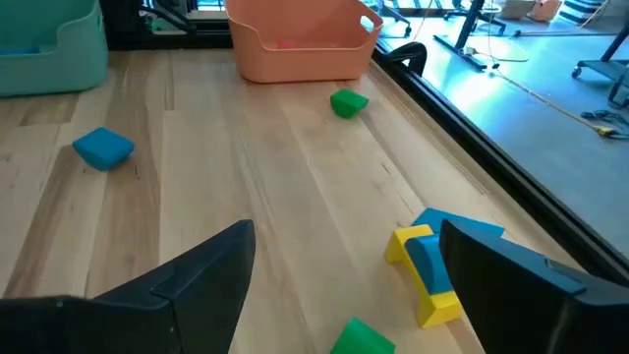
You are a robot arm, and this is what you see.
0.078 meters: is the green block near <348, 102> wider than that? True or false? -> false
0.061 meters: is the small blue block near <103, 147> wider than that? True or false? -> false
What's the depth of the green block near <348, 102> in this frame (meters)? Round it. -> 0.37 meters
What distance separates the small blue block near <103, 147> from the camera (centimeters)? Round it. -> 27 centimeters
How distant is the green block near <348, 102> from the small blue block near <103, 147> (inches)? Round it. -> 10 inches
